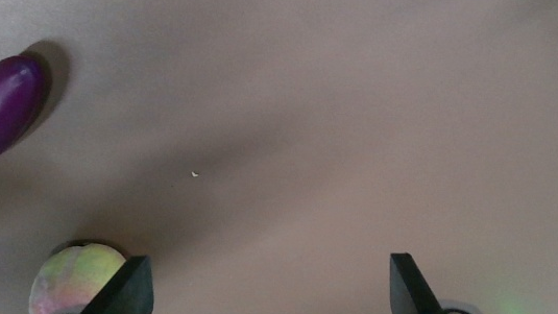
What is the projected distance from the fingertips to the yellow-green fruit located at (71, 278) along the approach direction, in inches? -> 5.8 in.
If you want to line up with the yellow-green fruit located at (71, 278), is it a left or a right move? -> Left.
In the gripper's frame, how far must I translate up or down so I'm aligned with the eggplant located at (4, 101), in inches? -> Up 2.2 in.
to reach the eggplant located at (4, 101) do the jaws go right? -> No.
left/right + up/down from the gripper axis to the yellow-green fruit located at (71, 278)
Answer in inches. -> Left 6.6 in and down 3.5 in.
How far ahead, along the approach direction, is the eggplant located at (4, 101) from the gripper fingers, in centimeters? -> 10.6 cm.
